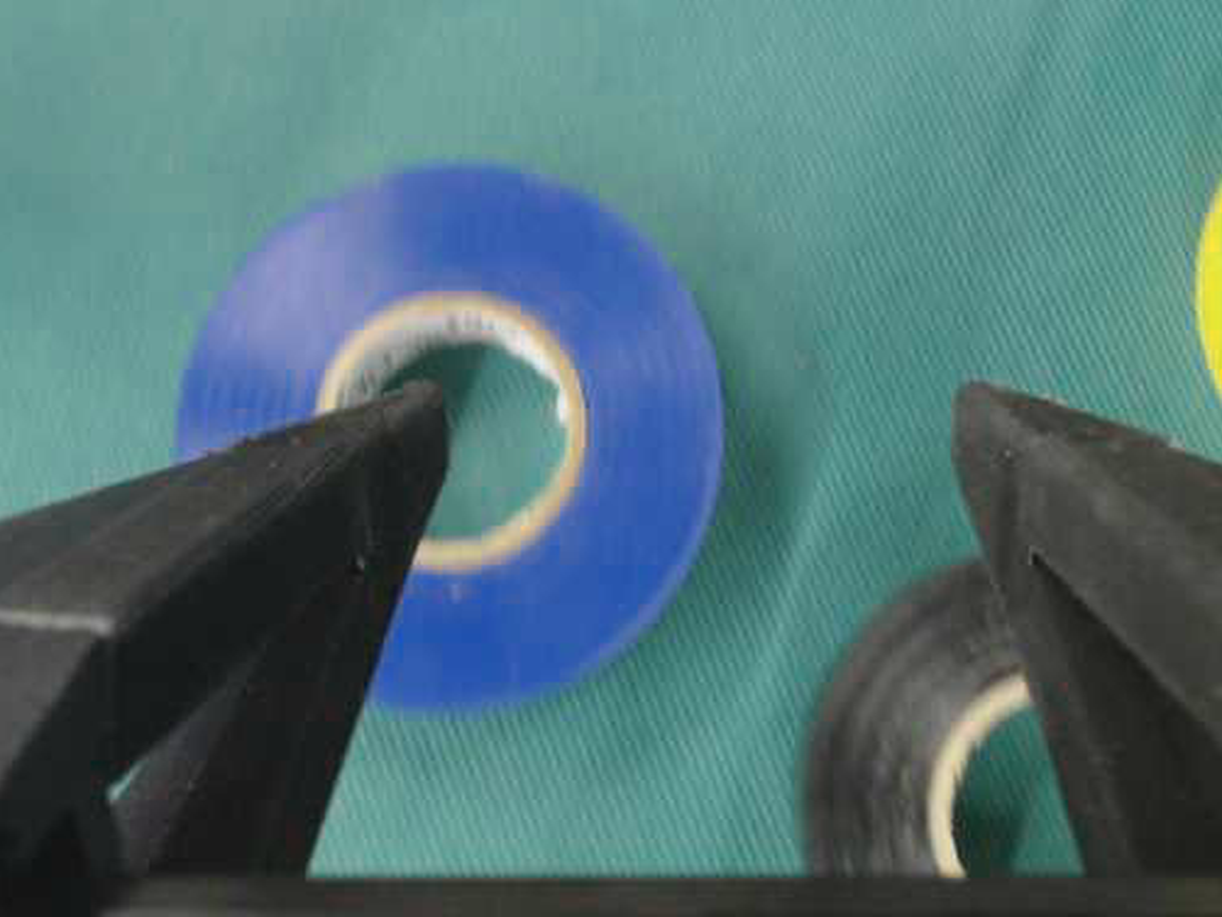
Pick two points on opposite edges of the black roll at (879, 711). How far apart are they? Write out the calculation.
Actual size ≈ 2.1 cm
Edge pixels: (825, 690), (975, 748)
Size in the image = √((975 − 825)² + (748 − 690)²) = 161 px
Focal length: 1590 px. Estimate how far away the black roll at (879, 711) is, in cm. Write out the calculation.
Distance from the camera = focal length × actual size ÷ size in the image = 1590 × 2.1 ÷ 161 = 20.7 cm
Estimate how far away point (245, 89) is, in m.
0.24
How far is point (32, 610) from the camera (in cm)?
8.8
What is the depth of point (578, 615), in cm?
20.8
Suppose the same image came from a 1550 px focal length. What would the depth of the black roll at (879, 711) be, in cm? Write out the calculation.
Distance from the camera = focal length × actual size ÷ size in the image = 1550 × 2.1 ÷ 161 = 20.2 cm
